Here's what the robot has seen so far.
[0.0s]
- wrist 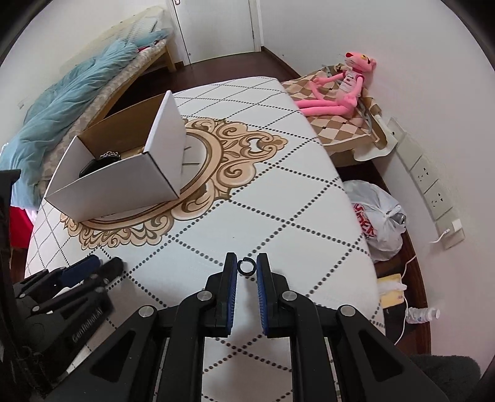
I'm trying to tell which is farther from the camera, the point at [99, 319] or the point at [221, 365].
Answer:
The point at [221, 365].
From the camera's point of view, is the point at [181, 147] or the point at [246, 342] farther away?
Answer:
The point at [181, 147].
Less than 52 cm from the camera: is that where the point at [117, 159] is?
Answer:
Yes.
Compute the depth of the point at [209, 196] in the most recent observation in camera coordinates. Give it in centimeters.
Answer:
18.9 cm.
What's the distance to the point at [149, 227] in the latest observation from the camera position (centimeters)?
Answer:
17.9 cm.
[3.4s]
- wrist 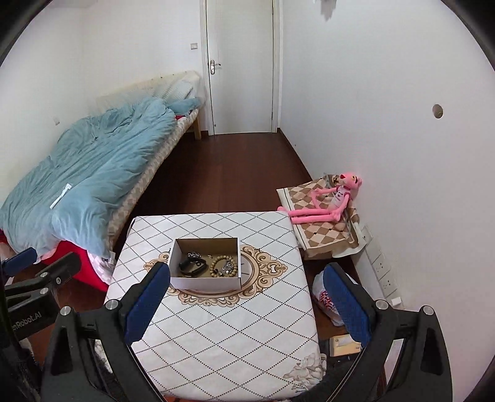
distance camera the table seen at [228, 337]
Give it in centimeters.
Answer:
36.4 cm.
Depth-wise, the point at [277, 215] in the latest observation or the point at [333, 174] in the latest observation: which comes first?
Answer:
The point at [277, 215] in the latest observation.
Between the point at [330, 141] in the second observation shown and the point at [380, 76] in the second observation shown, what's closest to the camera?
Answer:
The point at [380, 76] in the second observation shown.
